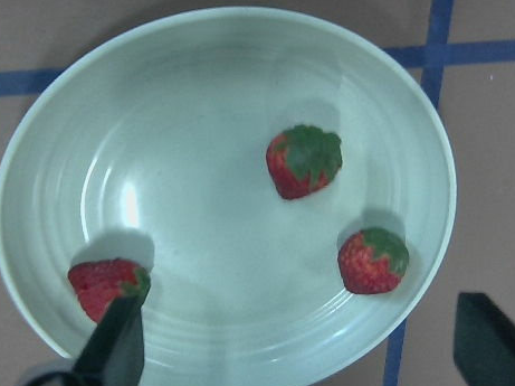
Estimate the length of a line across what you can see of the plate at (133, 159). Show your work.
True span ≈ 19.2 cm
Edge pixels: (3, 279), (445, 132)
Span in pixels = √((445 - 3)² + (279 - 132)²) = 466 px
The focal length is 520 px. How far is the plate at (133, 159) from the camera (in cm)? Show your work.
Depth = focal length × true span / span in pixels = 520 × 19.2 / 466 = 21.4 cm
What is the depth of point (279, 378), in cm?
27.6
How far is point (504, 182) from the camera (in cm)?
26.8
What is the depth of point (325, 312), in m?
0.274
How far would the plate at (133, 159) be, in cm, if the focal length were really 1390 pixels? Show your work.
Depth = focal length × true span / span in pixels = 1390 × 19.2 / 466 = 57.3 cm
